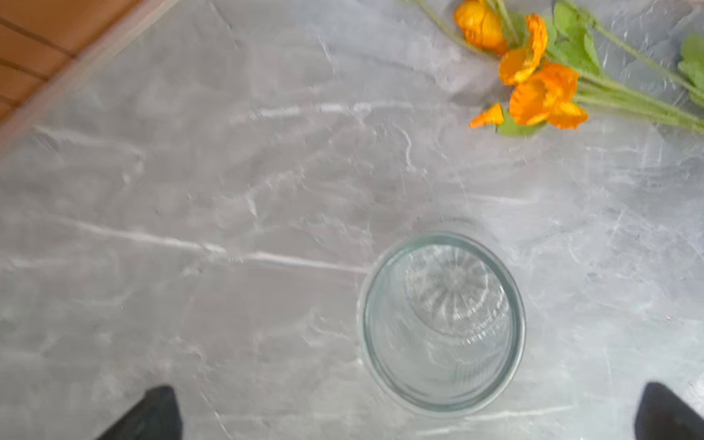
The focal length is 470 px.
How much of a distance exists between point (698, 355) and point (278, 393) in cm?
32.8

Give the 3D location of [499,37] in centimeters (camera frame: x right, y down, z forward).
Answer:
(12.1, -14.0, 35.5)

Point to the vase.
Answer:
(481, 370)

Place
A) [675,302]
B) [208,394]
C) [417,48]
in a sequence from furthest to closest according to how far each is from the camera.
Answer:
1. [208,394]
2. [417,48]
3. [675,302]

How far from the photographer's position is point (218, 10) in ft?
1.471

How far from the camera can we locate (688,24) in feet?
1.123

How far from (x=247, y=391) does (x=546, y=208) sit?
0.929 feet

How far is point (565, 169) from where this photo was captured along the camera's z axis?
1.200 ft

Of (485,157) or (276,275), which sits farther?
(276,275)

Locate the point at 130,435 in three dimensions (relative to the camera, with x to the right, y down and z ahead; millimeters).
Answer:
(-34, 31, 87)

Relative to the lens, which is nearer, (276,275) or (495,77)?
(495,77)

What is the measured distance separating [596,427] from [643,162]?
0.636ft

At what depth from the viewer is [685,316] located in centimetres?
34.2

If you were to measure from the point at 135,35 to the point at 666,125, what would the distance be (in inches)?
19.37

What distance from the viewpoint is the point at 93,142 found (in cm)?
47.3

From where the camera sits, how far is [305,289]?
0.417 meters

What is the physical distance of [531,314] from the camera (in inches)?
14.58

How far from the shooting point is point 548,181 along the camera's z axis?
1.211 ft
